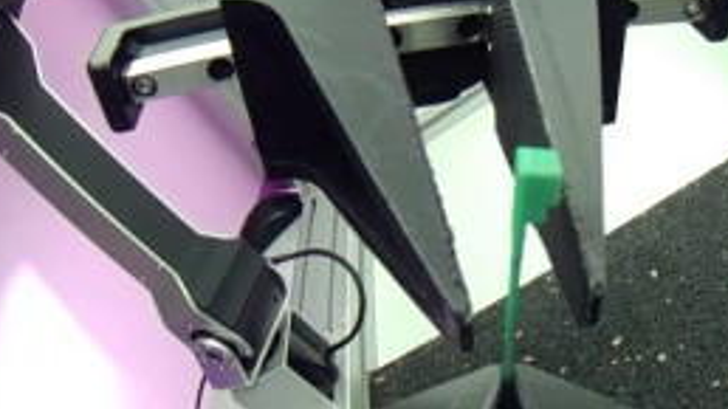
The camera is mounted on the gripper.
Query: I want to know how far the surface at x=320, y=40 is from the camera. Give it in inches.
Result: ~4.7 inches
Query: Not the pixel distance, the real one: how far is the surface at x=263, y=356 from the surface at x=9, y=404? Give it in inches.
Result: ~48.8 inches
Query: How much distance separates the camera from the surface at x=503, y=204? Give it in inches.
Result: ~22.8 inches
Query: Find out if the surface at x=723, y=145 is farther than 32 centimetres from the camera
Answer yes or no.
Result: Yes
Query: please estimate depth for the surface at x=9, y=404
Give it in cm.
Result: ~132.2 centimetres
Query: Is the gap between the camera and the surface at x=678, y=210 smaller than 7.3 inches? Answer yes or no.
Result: No
